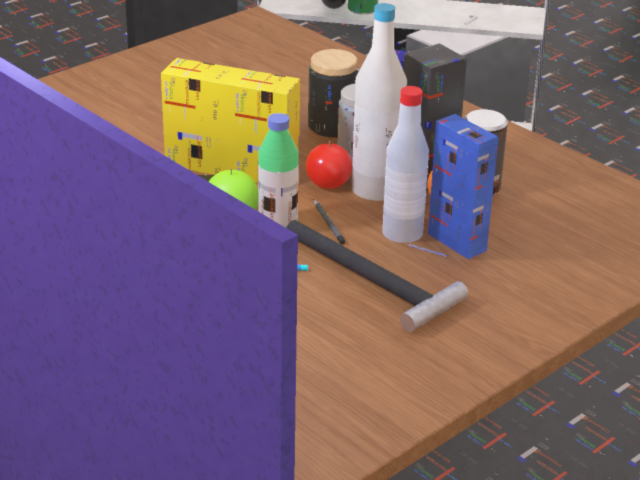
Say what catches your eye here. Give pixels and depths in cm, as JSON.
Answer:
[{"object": "bottle", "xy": [406, 172], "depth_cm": 193.9}]

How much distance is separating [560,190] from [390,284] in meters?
0.408

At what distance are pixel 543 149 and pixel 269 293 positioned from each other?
1.030 metres

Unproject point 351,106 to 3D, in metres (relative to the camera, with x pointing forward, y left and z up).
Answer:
(2.131, -0.049, 0.208)

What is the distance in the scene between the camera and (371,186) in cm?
209.1

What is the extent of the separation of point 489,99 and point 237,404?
2465mm

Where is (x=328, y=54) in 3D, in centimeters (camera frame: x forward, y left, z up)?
(224.7, -1.4, 30.4)

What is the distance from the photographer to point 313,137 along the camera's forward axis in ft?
7.452

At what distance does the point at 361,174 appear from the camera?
208.9cm

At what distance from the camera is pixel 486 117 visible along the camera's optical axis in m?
2.078

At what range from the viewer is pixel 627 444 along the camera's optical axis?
9.825ft

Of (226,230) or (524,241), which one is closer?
(226,230)

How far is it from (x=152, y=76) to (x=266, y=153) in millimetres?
580

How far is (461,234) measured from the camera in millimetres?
1960

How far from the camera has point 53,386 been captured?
1.790 meters

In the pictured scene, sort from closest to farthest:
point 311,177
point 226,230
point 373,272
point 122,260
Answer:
point 226,230 → point 122,260 → point 373,272 → point 311,177

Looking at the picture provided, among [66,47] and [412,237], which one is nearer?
[412,237]

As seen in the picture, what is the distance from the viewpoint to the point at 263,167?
77.10 inches
